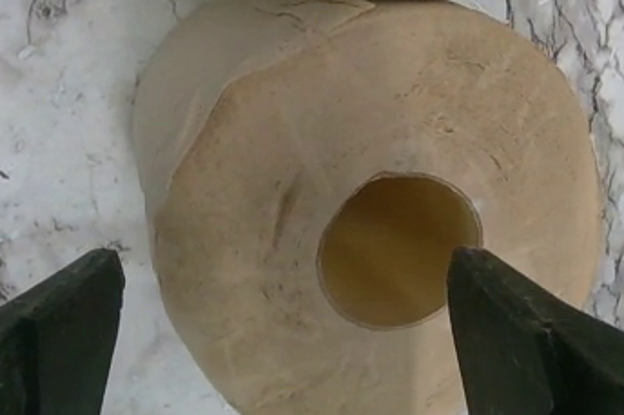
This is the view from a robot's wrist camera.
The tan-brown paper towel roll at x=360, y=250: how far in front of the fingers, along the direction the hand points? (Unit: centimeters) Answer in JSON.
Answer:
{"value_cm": 2.1}
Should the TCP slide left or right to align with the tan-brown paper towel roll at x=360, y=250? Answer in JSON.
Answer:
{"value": "right"}
